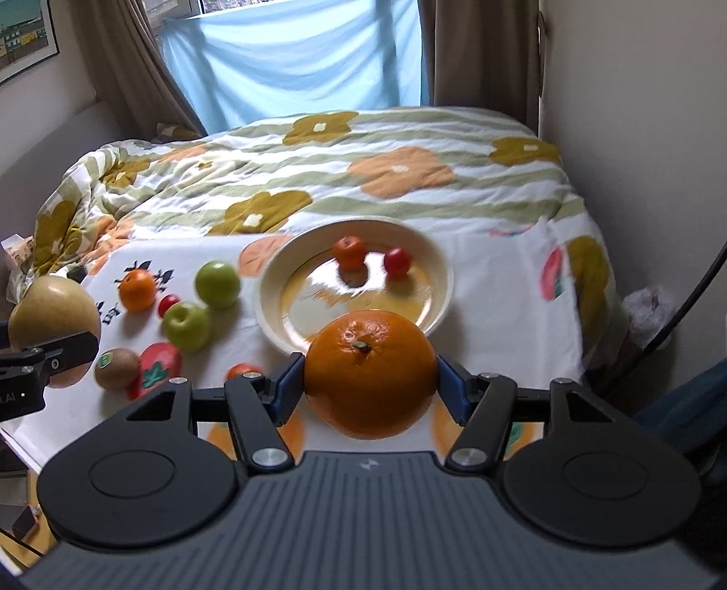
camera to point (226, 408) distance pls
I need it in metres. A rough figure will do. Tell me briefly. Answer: 0.08 m, roughly.
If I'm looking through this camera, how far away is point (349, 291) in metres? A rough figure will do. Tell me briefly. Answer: That's 0.36 m.
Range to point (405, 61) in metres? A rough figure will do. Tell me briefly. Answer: Point (405, 61) sits about 1.35 m away.
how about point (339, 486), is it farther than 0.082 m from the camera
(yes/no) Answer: no
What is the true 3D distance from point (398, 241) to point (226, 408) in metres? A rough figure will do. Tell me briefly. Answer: They're about 0.32 m apart.
